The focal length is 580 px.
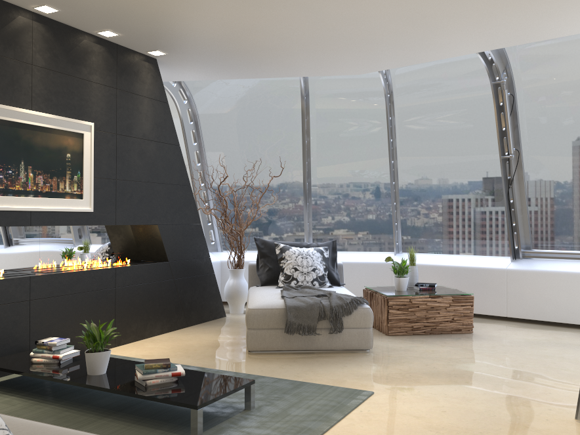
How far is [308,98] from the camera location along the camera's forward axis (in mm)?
7900

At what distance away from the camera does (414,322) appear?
6.12 meters

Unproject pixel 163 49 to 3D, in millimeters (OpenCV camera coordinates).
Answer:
(-1254, -1668, 5742)

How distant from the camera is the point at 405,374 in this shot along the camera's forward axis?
4.59 m

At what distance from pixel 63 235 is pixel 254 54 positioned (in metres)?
2.58

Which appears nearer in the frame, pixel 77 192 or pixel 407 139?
pixel 77 192

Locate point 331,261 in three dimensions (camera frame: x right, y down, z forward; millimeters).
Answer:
(491, 518, 6873)

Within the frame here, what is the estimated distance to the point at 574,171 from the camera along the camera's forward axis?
6684mm

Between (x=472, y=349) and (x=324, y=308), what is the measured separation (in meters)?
1.48

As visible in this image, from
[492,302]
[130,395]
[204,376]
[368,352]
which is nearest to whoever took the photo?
[130,395]

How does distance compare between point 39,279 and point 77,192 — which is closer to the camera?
point 39,279

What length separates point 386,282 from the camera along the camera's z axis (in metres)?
7.94

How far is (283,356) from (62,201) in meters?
2.33

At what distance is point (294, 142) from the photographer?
817 cm

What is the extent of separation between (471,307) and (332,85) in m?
3.41

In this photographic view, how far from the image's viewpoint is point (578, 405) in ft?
11.7

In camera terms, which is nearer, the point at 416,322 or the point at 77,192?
the point at 77,192

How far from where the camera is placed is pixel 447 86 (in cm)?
726

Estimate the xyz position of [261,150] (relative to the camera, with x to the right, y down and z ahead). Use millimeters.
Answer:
(-406, -952, 8255)

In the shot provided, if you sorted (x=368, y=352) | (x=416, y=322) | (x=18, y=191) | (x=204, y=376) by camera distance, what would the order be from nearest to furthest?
(x=204, y=376), (x=18, y=191), (x=368, y=352), (x=416, y=322)

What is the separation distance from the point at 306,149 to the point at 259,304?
328cm

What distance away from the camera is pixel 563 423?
11.5ft

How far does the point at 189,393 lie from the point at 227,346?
2187mm
